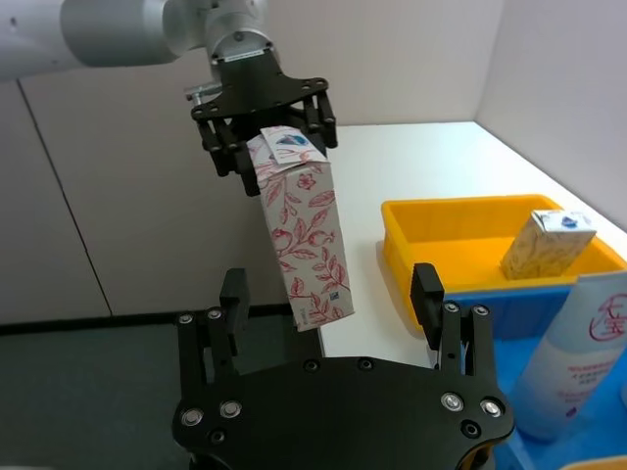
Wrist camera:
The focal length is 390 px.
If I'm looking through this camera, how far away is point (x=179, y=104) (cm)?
Its depth is about 81.8 centimetres.

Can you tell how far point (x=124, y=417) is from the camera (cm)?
I'd estimate 97.9 centimetres.

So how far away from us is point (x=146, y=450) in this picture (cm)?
The camera is 91.0 centimetres from point (x=146, y=450).

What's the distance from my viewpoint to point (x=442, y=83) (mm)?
I'd estimate 942 millimetres.

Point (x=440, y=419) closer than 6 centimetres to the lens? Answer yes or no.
no

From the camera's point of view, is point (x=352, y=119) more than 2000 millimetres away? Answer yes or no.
no

